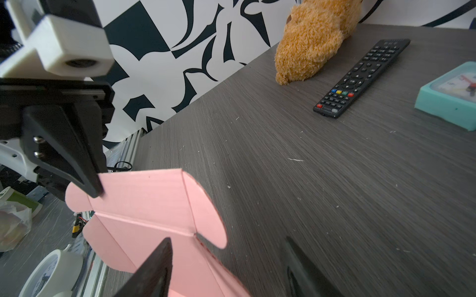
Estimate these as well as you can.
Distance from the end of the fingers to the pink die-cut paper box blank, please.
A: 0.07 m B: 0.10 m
A: 0.07 m

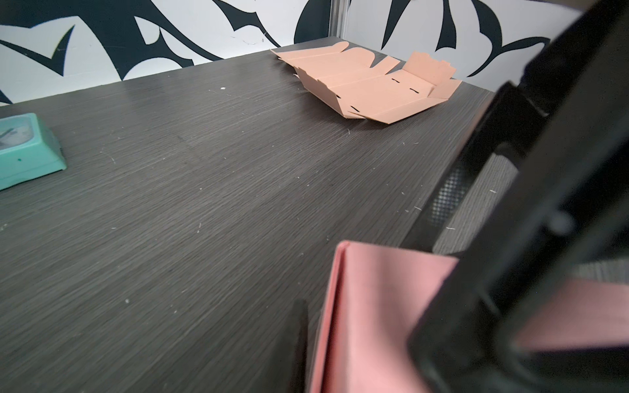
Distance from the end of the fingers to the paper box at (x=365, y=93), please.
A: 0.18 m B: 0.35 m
B: 0.35 m

